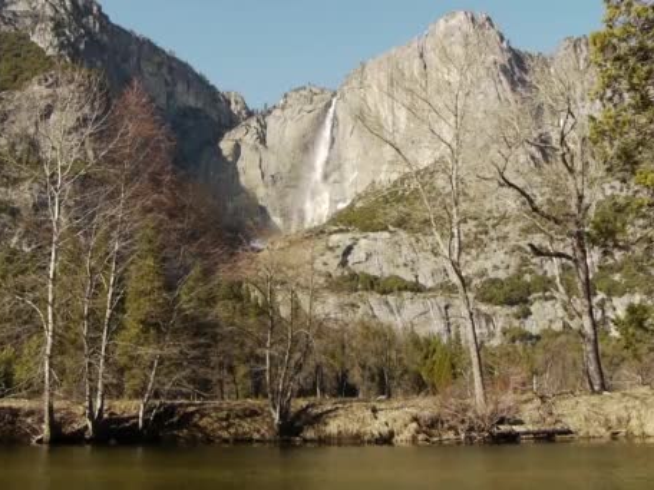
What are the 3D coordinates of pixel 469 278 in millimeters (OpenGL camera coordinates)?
(5345, -1264, -26961)

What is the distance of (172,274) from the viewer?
28.5 meters

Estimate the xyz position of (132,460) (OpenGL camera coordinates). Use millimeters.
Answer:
(-4238, -4705, -15543)

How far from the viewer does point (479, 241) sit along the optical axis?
3015 cm

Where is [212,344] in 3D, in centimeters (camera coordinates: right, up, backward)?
(-540, -471, -3378)

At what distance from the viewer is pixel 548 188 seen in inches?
989

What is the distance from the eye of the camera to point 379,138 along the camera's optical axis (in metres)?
26.0

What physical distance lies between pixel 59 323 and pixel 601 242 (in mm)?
17349

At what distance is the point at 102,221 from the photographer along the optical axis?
22142 millimetres

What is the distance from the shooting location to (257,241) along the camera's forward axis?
93.7 feet

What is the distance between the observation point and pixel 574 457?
1398cm

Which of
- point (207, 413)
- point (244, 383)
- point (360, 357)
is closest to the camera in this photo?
point (207, 413)

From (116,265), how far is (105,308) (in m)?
1.63

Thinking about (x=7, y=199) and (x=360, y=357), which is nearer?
(x=7, y=199)

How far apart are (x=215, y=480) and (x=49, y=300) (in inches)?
413

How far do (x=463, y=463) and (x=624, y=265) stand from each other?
40.4ft

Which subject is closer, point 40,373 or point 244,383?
point 40,373

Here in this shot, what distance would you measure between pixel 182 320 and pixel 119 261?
3.31 meters

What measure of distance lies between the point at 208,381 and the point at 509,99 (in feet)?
89.9

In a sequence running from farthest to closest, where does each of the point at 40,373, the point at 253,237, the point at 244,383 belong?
1. the point at 244,383
2. the point at 253,237
3. the point at 40,373

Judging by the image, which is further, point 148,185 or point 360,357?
point 360,357

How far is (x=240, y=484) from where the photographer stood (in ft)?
37.8

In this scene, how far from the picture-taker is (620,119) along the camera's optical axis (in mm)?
17208
